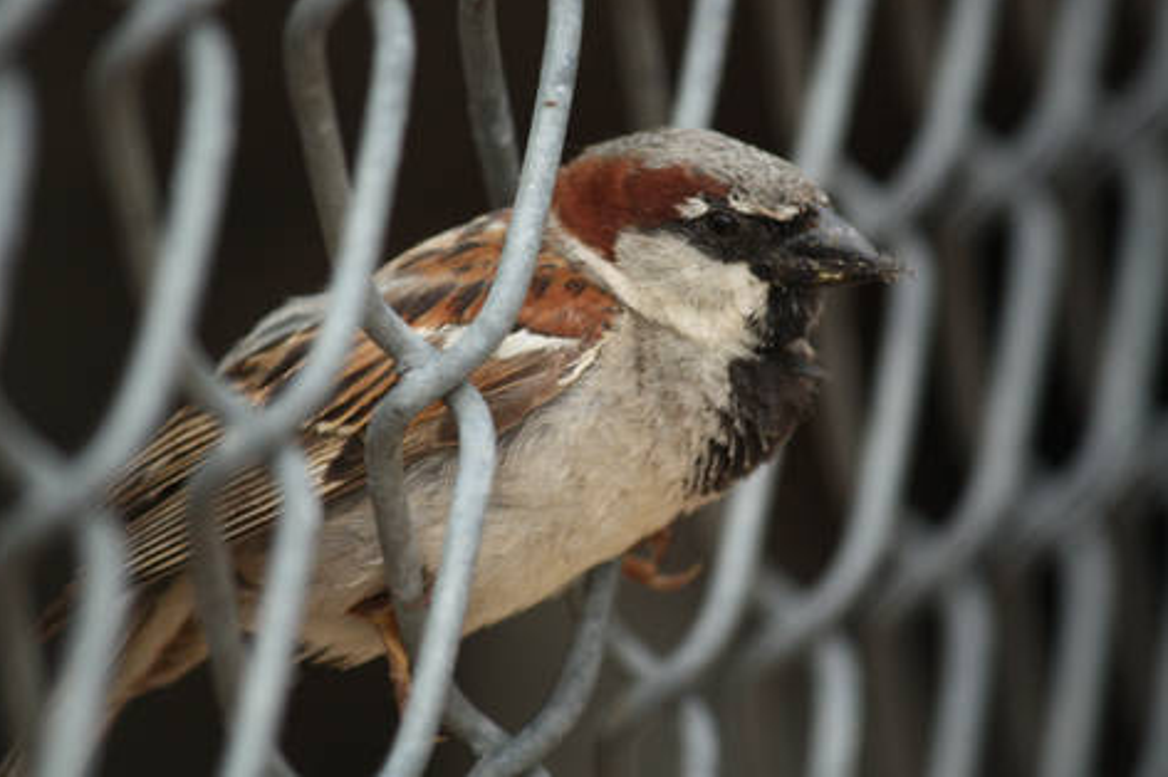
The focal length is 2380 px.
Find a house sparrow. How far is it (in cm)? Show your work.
Pixel: (562, 397)
Endpoints: (117, 664), (845, 226)
Size in pixels = sqrt((845 - 117)^2 + (664 - 226)^2) = 850 px
Actual size ≈ 8.3 cm
Distance from the camera = focal length * actual size / size in pixels = 2380 * 8.3 / 850 = 23.2 cm
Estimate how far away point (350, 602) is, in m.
0.230
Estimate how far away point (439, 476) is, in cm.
22.7
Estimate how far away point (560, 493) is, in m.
0.227
